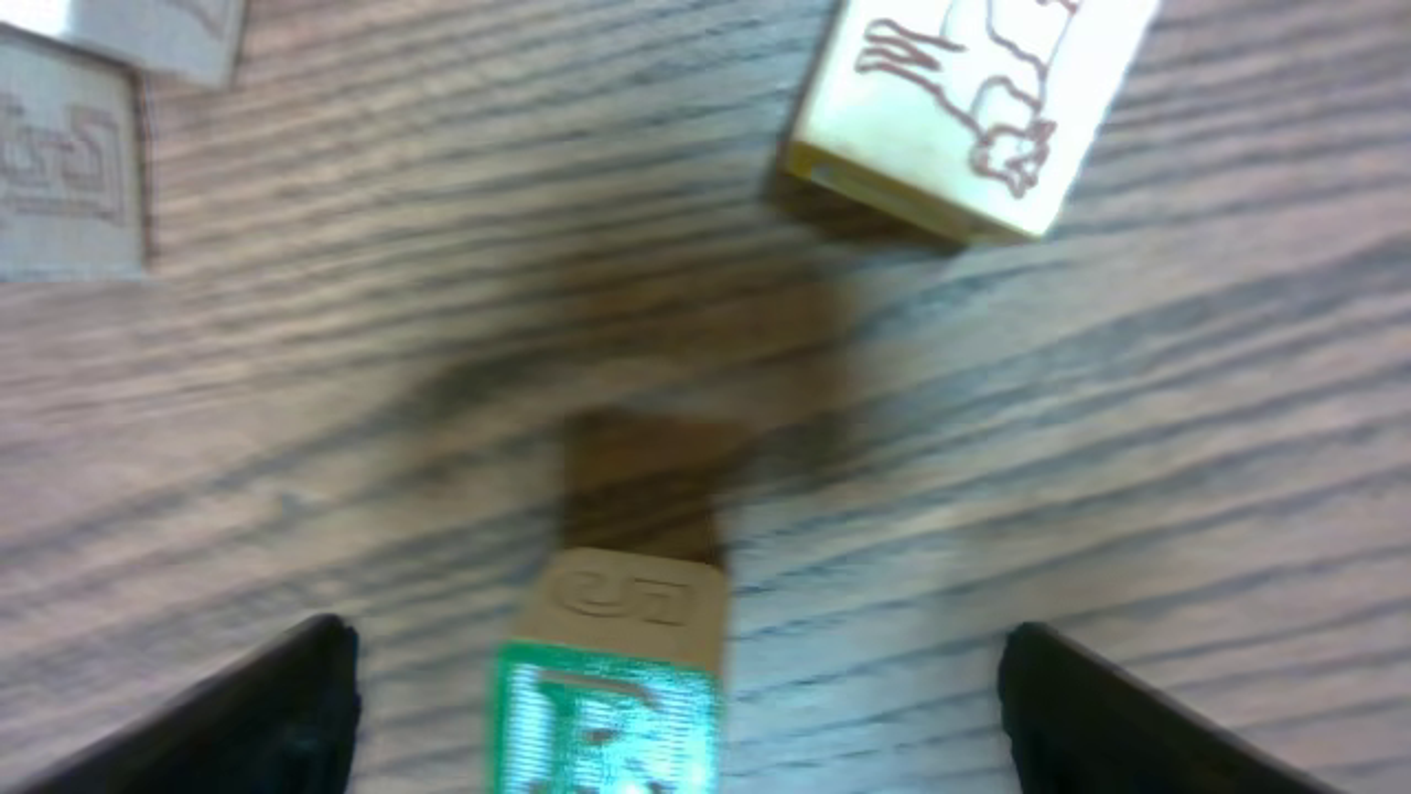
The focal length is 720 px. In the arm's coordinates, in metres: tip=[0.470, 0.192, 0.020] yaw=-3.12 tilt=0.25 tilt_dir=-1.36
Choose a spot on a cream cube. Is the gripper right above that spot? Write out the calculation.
Cream cube: at (962, 89)
Going straight down, the gripper lands at: (697, 656)
Gap right in the image ≈ 0.028 m
Gap up in the image ≈ 0.069 m
Image right, in the arm's axes = (cos(yaw), sin(yaw)) = (cos(-3.12), sin(-3.12)) = (-1.000, -0.022)
Image up, in the arm's axes = (-sin(yaw), cos(yaw)) = (0.022, -1.000)
Move = gap right × image right + gap up × image up = 0.028 × (-1.000, -0.022) + 0.069 × (0.022, -1.000) = (-0.026, -0.070) m
Target = tip + move = (0.470, 0.192) + (-0.026, -0.070) = (0.444, 0.122) m
Distance to move = √((-0.026)² + (-0.070)²) = 0.075 m
Lined up (within 0.02 m)? 0.075 ≥ 0.02, so no
